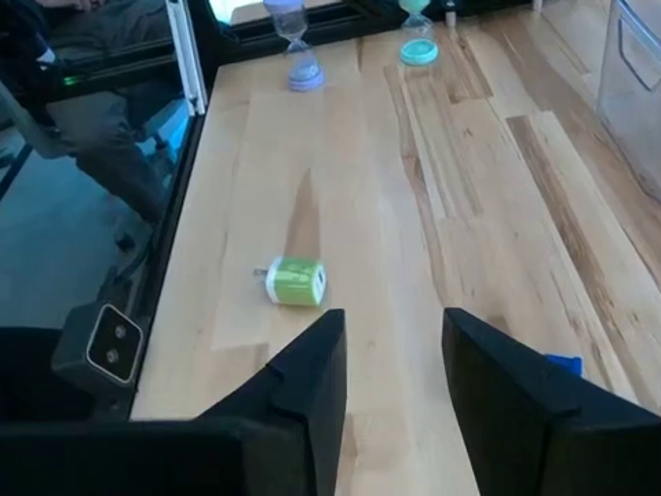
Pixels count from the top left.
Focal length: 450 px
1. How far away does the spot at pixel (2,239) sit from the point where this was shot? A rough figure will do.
182 centimetres
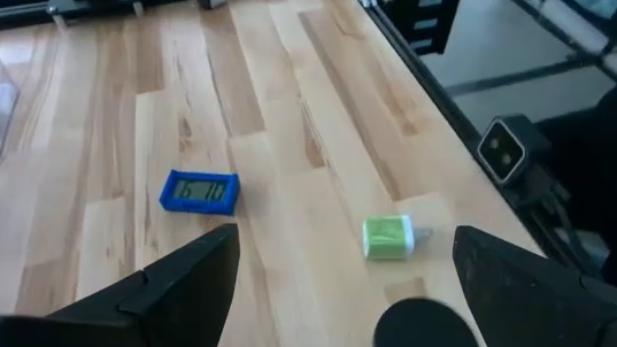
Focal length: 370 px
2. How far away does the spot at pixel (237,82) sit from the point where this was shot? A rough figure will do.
44 centimetres
